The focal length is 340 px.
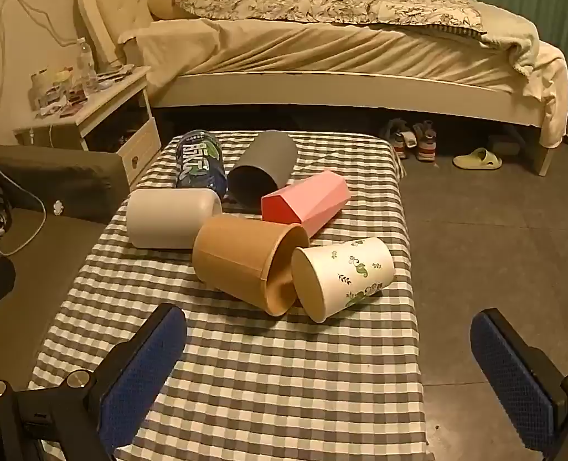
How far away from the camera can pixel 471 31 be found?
93.0 centimetres

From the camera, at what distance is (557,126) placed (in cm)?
103.8

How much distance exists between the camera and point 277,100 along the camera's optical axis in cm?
129.9

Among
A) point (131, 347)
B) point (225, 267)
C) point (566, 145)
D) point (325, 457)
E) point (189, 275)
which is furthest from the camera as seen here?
point (566, 145)

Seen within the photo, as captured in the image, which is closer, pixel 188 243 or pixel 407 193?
pixel 188 243

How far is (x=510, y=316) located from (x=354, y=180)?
0.717 metres

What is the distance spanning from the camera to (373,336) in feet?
0.996

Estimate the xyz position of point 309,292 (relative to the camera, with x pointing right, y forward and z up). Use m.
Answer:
(0.022, 0.301, -0.055)

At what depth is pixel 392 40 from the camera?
1.063m

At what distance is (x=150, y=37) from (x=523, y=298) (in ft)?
5.624

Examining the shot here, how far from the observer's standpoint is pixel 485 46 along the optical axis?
0.956m

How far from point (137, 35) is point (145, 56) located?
0.118 m

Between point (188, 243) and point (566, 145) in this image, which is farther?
point (566, 145)

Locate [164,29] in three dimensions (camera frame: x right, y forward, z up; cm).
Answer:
(-54.9, 122.6, 84.9)

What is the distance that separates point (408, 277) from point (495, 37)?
1121 millimetres

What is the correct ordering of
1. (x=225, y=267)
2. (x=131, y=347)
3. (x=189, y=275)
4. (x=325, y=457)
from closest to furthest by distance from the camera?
(x=131, y=347) < (x=325, y=457) < (x=225, y=267) < (x=189, y=275)

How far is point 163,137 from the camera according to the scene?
161.5 centimetres

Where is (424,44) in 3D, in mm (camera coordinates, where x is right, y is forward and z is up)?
(504, 1043, 686)

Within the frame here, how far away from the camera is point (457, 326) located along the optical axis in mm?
817

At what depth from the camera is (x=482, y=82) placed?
3.519ft

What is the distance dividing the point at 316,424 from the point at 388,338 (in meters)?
0.106

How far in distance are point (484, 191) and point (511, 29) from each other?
686 millimetres

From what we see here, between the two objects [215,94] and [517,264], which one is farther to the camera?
[215,94]
